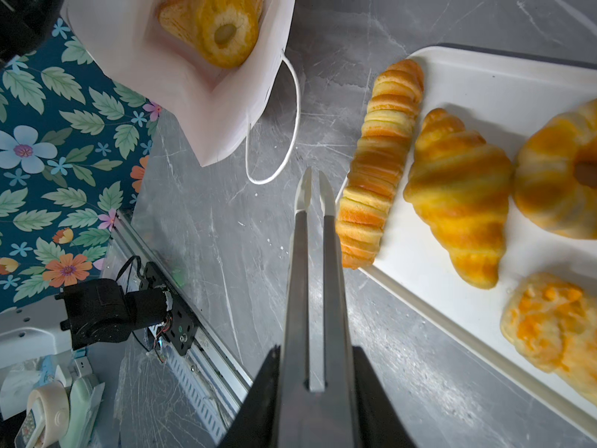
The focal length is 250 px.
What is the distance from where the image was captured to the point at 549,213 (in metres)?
0.160

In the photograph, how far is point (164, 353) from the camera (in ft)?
1.589

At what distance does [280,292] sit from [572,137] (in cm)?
31.8

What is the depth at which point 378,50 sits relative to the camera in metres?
0.280

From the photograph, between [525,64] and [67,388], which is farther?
[67,388]

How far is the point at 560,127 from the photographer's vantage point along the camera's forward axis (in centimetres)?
15.6

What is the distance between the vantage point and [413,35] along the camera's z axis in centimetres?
25.8

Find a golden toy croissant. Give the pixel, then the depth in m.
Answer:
(459, 194), 0.186 m

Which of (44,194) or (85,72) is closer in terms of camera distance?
(85,72)

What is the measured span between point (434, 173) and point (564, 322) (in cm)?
12.4

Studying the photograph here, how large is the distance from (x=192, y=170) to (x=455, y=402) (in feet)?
1.656

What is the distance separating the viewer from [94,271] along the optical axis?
2.329ft

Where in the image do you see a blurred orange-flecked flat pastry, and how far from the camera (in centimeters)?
(578, 337), 14.7 centimeters

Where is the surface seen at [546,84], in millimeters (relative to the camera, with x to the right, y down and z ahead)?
(205, -108, 190)

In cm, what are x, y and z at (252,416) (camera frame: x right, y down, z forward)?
(-1.1, 4.5, 6.5)

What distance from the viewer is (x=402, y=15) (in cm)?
26.6

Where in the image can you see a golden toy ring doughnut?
(234,47)

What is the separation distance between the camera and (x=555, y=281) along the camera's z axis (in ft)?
0.515

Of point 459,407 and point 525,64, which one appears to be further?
point 459,407

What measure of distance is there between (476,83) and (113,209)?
79.0cm
